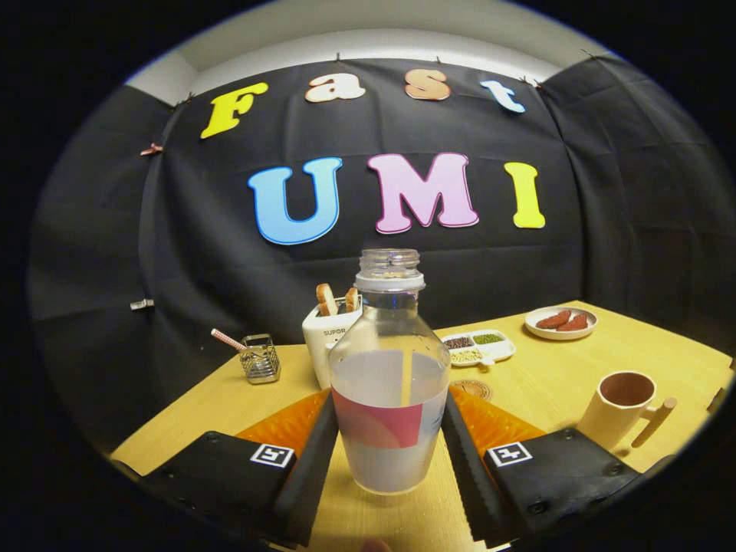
### Compute the depth of the white toaster @ column 328, row 336 in camera coordinates. Use centimeters. Use a full sentence.
Measured from the camera, the white toaster @ column 328, row 336 is 39.5 cm away.

### Estimate the camera's range to the wooden table @ column 549, row 376. Use centimeters. Use a full sentence.
The wooden table @ column 549, row 376 is at a depth of 33.0 cm.

### Depth estimate for the spot at column 477, row 216, please. Use centimeters. Use a full sentence.
From the lens, the spot at column 477, row 216 is about 77.9 cm away.

### Would you say the spot at column 602, row 289 lies more than 36 cm from where the camera is? (yes/no)
Yes.

### What distance is the spot at column 398, row 264 from the camera at? Use centimeters. Use a full sentence.
The spot at column 398, row 264 sits 10.7 cm from the camera.

### How far does the camera sit from the spot at column 323, row 252? Use centimeters. Use a full sentence.
The spot at column 323, row 252 lies at roughly 75.6 cm from the camera.

### does the spot at column 389, row 413 exceed 5 cm in distance from the camera
(yes/no)
Yes.

